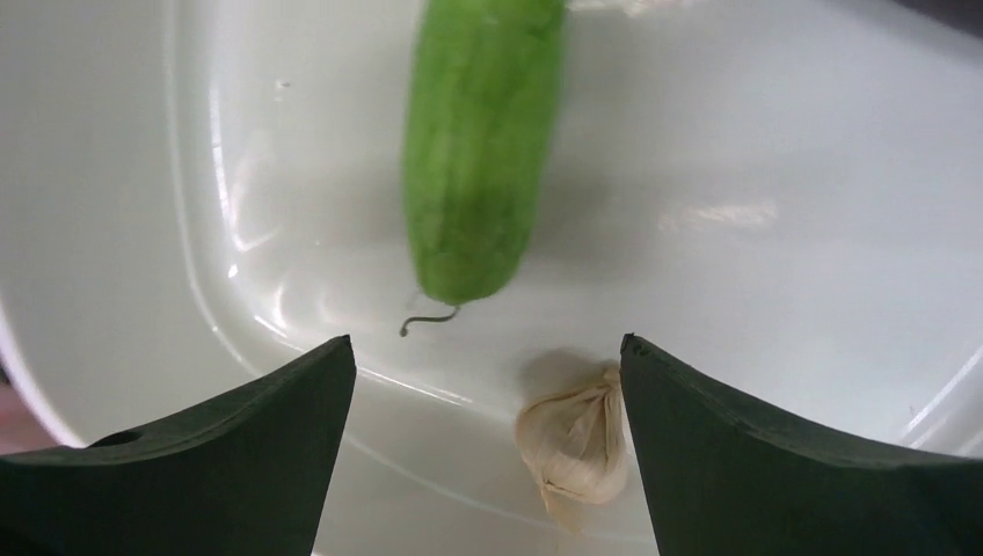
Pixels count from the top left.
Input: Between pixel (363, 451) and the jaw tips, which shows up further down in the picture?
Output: pixel (363, 451)
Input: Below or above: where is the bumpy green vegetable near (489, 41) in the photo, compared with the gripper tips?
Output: above
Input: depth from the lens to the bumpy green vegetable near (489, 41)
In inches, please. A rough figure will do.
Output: 6 inches
